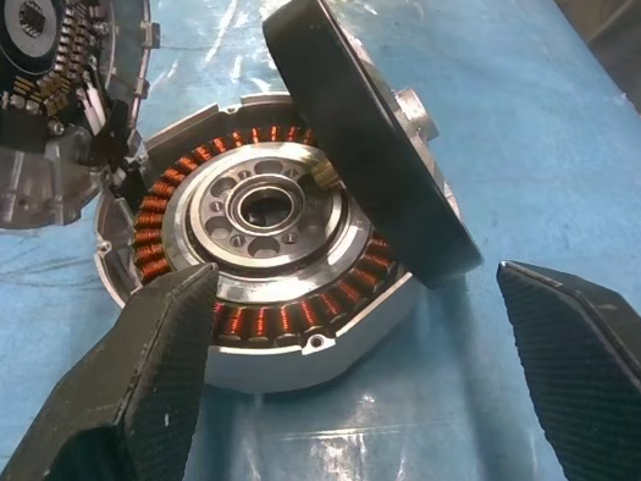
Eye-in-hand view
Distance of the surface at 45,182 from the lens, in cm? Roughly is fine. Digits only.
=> 11
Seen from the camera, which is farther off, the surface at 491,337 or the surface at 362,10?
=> surface at 362,10
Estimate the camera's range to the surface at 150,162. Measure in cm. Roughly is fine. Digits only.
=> 15
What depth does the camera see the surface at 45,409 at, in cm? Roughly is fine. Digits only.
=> 6
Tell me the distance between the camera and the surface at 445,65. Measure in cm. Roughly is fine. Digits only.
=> 23
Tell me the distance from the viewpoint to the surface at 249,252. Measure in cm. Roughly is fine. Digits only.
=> 13
